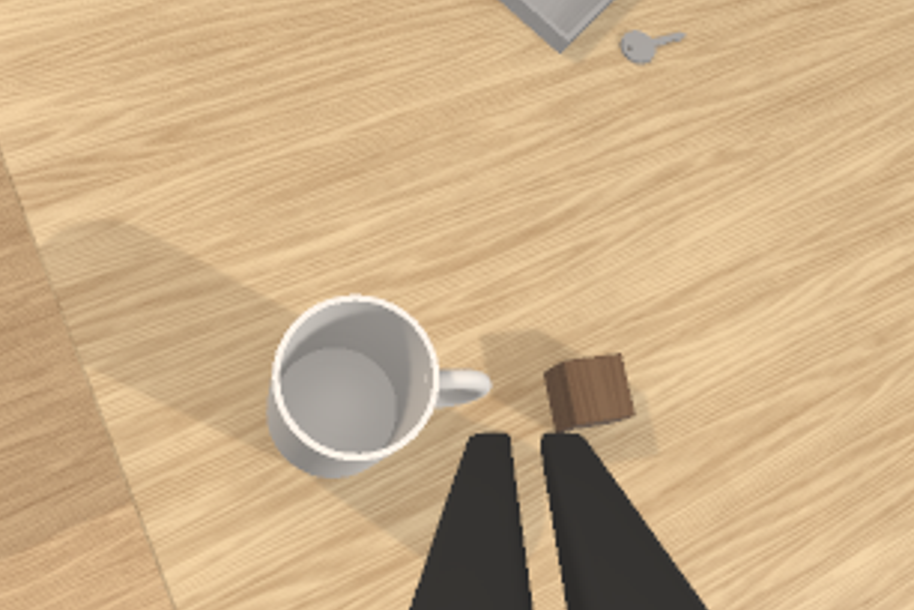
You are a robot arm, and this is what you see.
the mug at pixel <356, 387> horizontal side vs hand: Left.
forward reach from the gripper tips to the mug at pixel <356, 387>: 31.4 cm.
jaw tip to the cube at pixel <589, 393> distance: 34.9 cm.
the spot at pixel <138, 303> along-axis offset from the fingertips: 31.8 cm.
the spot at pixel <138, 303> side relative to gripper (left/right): Left.
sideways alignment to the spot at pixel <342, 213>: Left 8.2 cm.
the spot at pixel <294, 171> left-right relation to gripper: Left.
